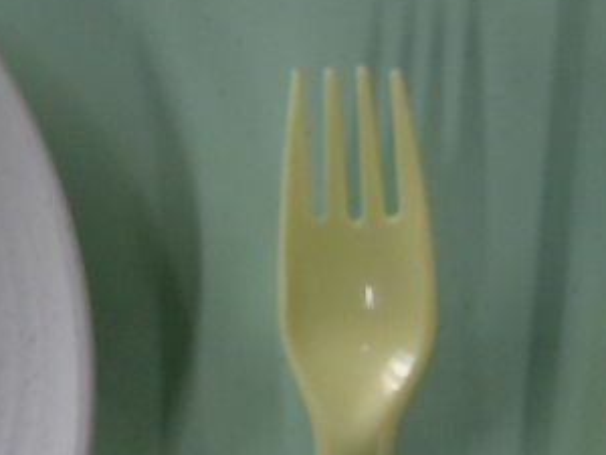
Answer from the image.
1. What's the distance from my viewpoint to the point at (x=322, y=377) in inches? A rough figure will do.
approximately 6in
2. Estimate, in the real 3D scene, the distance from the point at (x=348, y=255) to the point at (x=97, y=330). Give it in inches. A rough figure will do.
approximately 2in
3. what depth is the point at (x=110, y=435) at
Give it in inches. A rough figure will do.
approximately 7in
